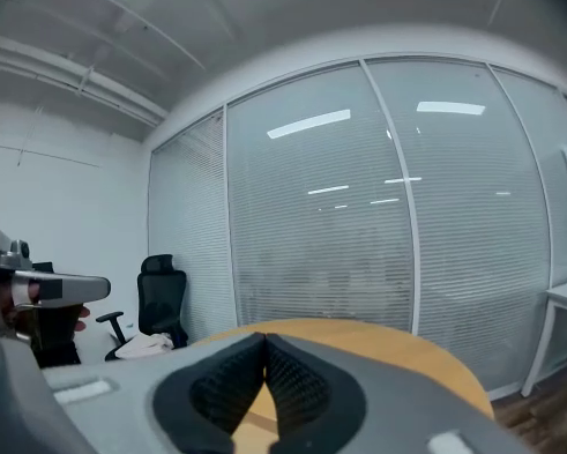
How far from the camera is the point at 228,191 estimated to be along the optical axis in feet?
3.868

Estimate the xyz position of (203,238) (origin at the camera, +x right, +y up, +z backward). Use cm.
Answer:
(-59.7, -8.0, -122.7)

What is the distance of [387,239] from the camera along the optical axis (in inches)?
32.85

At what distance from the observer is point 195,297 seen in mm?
1220

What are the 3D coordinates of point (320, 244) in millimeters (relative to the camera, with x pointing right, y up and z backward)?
(204, -93, -951)

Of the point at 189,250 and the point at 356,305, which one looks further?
the point at 189,250

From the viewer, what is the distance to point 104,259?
3.882 feet

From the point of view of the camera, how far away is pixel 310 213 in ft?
3.238

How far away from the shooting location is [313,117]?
1.032m

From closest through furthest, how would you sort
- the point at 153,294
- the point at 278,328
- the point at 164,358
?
the point at 164,358 < the point at 278,328 < the point at 153,294

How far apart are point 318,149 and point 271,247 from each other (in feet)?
2.125

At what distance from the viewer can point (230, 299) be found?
1.110 metres

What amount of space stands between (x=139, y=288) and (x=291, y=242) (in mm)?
1355

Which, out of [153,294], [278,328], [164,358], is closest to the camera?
[164,358]

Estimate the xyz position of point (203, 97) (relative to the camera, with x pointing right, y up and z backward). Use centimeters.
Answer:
(-72.9, 126.5, -139.5)

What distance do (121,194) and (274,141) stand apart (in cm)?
171.6

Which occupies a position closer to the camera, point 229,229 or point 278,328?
point 278,328

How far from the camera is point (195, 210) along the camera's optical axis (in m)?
1.278

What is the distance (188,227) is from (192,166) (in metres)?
0.515

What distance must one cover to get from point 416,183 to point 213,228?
4.232 ft

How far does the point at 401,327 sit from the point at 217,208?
136.5cm

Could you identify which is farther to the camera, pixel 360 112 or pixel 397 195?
pixel 360 112

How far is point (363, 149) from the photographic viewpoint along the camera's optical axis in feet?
2.999
